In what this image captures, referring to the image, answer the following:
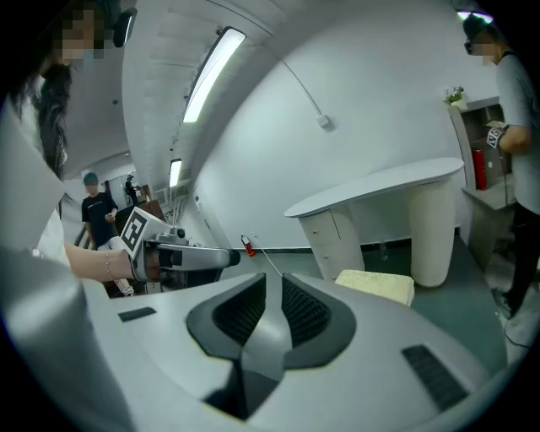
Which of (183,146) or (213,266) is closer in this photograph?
(213,266)

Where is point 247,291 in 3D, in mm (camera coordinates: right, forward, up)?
(-17, 81, -55)

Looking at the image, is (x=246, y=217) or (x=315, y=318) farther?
(x=246, y=217)

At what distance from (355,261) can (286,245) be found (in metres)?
0.983

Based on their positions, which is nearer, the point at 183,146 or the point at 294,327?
the point at 294,327

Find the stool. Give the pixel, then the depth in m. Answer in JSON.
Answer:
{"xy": [375, 285], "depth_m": 0.387}

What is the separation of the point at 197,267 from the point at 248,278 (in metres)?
0.093

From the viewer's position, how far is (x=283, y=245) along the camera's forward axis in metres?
1.711

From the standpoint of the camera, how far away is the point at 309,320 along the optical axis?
69 millimetres

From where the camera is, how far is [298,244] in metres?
1.555

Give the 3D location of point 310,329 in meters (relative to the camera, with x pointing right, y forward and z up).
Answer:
(0.026, 0.066, -0.078)

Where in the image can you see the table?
[380, 186]

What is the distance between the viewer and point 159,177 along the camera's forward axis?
2.436 meters

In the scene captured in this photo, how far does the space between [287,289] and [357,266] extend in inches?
39.43

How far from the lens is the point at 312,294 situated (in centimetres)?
7.1

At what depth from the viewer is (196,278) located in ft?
0.525

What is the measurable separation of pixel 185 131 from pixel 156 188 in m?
2.108

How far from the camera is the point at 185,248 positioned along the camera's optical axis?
0.468 ft

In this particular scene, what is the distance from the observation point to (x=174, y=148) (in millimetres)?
1930
